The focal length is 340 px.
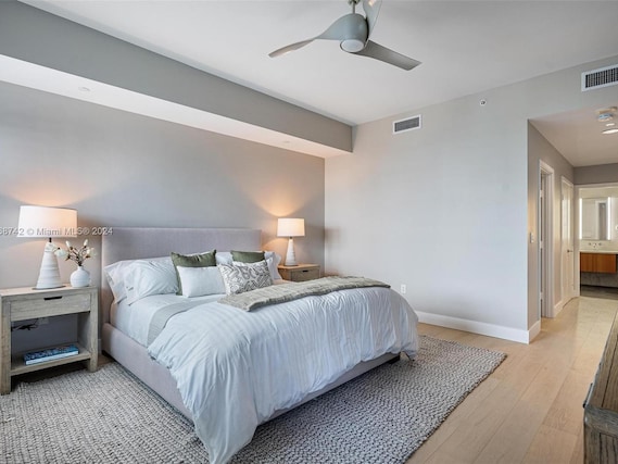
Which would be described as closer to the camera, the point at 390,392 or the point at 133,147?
the point at 390,392

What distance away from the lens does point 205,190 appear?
425cm

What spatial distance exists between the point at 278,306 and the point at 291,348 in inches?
11.7

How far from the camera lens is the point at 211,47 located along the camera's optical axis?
122 inches

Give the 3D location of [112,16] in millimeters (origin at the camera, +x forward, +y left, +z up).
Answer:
(2698, 1536, 1685)

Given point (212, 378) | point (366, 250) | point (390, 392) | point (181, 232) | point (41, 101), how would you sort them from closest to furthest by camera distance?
point (212, 378) < point (390, 392) < point (41, 101) < point (181, 232) < point (366, 250)

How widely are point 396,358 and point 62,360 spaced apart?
2.88 m

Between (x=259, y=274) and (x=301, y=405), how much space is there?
133cm

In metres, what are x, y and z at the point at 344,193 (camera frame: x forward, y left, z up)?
(5.47, -0.59, 0.62)

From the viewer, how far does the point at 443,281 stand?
4.30 metres

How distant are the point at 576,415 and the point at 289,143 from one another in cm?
421

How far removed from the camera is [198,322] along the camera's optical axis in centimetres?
211

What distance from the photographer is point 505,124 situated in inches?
147

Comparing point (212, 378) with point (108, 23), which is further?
point (108, 23)

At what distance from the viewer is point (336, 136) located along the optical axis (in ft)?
16.7

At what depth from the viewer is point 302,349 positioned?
2.16 metres

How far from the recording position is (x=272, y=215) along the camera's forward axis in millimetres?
5013

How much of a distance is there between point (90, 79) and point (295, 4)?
1822 mm

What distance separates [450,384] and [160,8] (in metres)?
3.68

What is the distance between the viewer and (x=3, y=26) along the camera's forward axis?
2517 mm

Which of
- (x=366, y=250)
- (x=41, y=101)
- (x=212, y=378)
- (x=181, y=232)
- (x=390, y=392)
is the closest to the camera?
(x=212, y=378)

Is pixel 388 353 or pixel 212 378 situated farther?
pixel 388 353

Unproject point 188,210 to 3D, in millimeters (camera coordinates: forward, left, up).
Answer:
(4090, 1438, 259)
